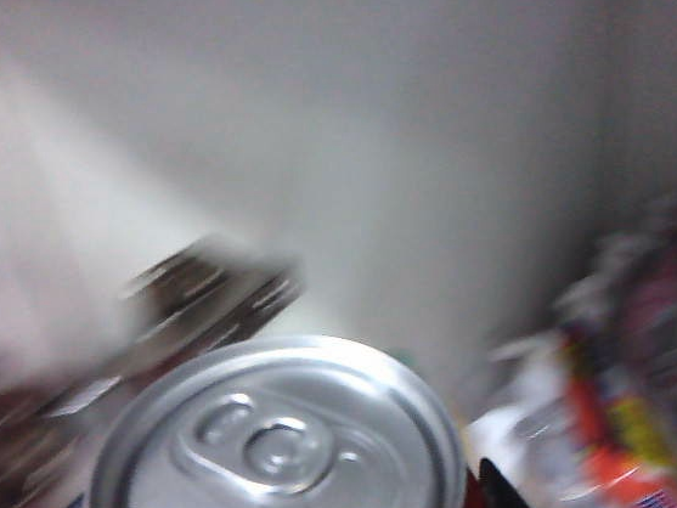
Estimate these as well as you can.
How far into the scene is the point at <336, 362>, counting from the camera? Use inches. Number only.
4.1
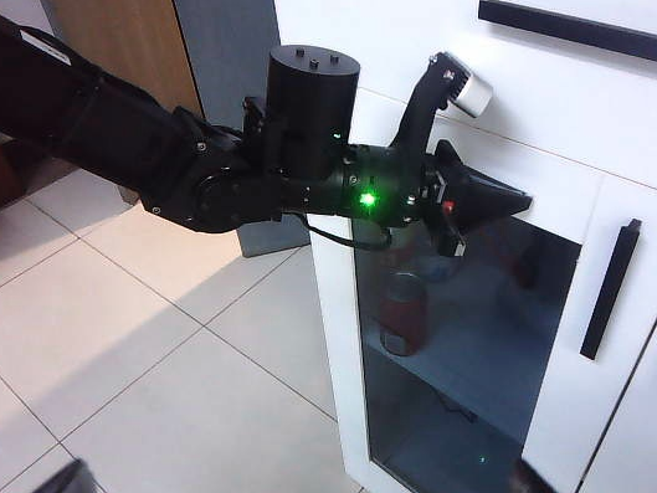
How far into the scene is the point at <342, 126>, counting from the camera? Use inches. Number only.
14.7
